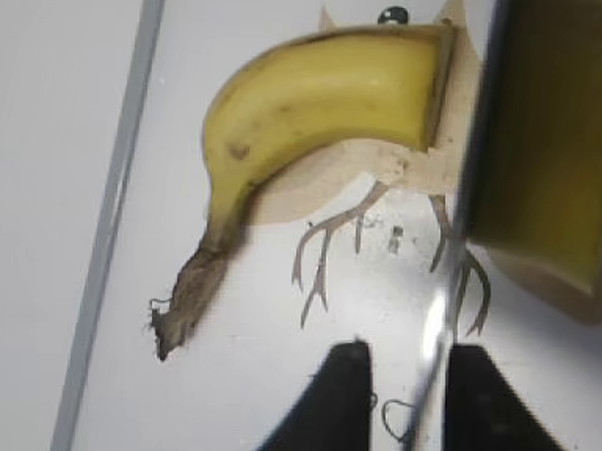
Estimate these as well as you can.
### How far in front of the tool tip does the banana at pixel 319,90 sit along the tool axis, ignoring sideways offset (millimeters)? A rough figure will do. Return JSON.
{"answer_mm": 127}

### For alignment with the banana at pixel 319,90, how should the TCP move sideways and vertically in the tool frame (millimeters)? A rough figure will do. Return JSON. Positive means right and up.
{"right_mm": -26, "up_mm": 22}

